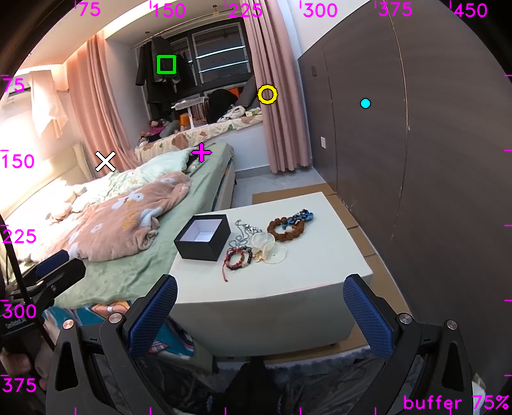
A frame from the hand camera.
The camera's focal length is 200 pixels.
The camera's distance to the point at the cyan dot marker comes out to 70 cm.
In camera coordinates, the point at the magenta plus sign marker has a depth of 158 cm.
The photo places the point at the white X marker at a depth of 178 cm.
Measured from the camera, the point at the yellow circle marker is 150 cm away.
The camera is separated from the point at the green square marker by 166 cm.
